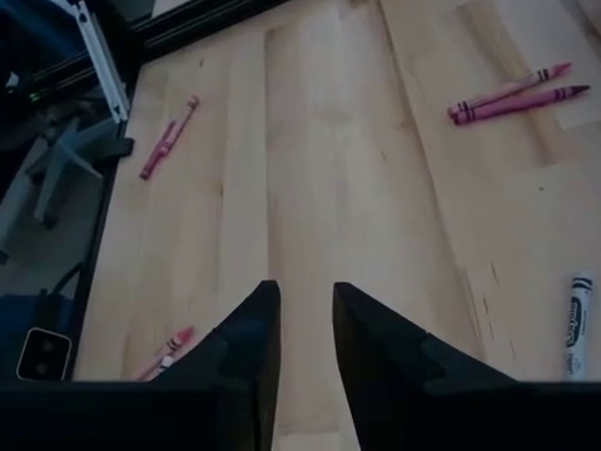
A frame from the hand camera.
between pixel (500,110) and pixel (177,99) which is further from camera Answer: Pixel (177,99).
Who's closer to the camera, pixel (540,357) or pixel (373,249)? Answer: Pixel (540,357).
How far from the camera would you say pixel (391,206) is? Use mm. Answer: Roughly 324 mm.
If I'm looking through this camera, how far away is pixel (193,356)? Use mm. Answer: Roughly 65 mm.
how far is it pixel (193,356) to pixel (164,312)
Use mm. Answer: Roughly 307 mm.
